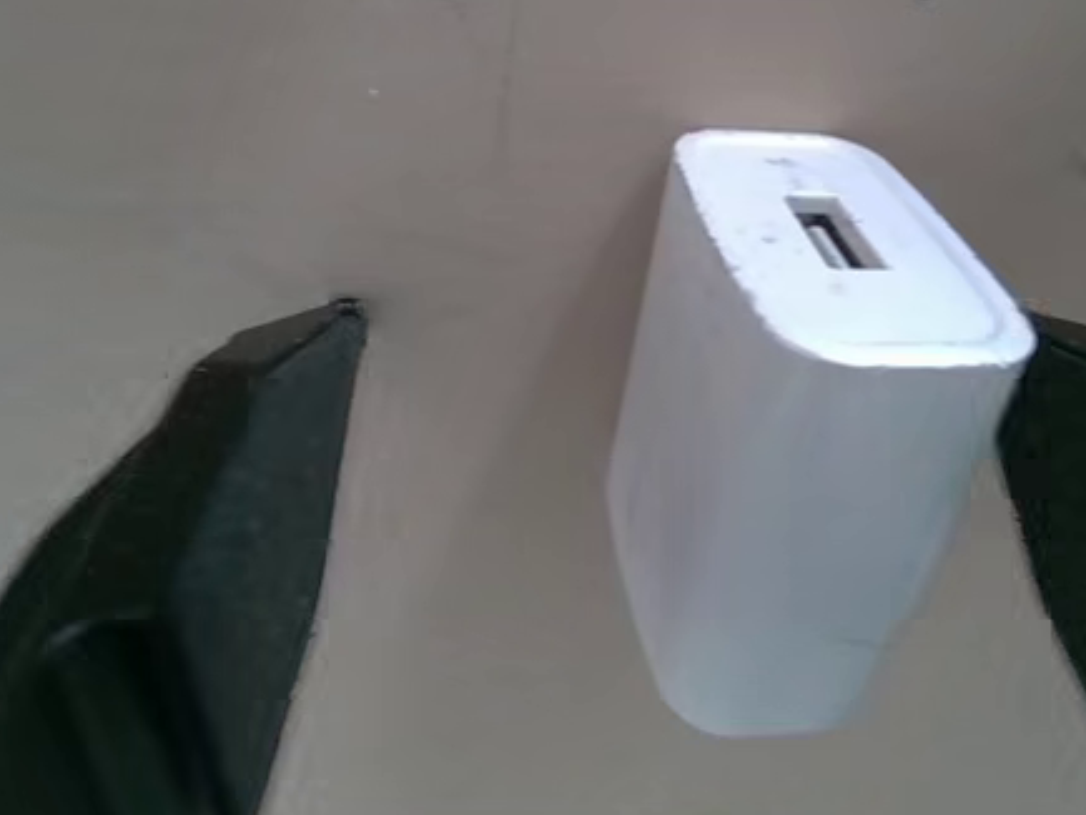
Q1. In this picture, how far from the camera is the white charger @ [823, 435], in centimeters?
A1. 7.9

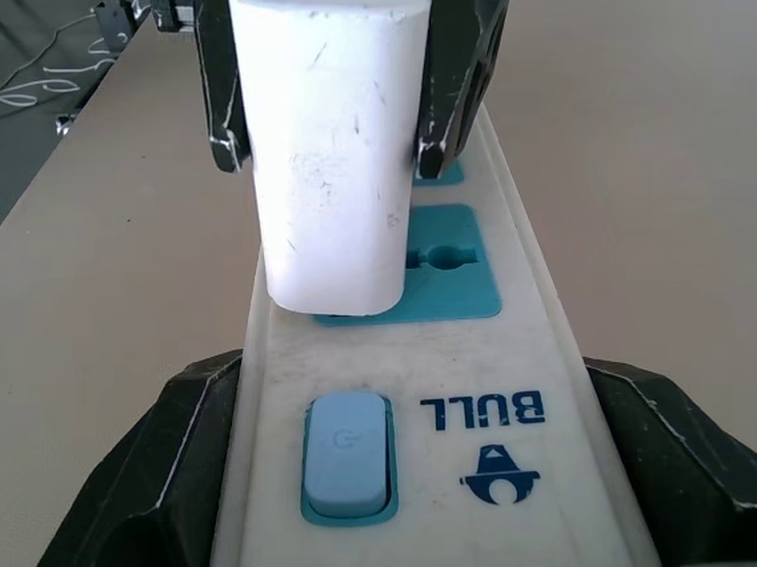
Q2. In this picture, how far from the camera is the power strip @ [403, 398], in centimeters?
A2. 8.3

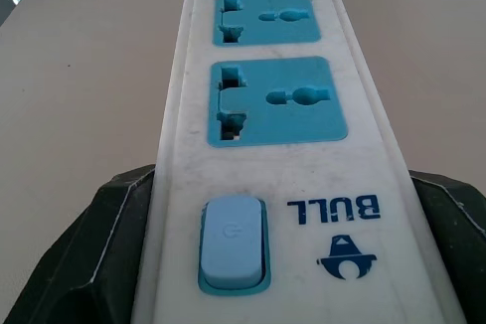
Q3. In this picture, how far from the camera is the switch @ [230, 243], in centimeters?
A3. 7.1

